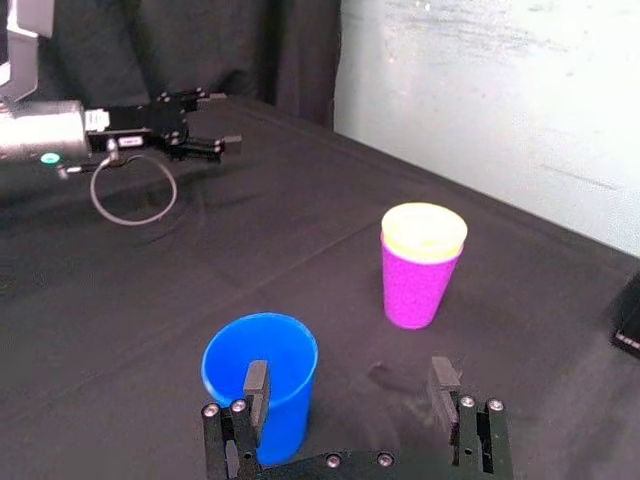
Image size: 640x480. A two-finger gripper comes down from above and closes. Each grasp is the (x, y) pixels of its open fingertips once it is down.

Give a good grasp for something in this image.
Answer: [[367, 247], [472, 266]]

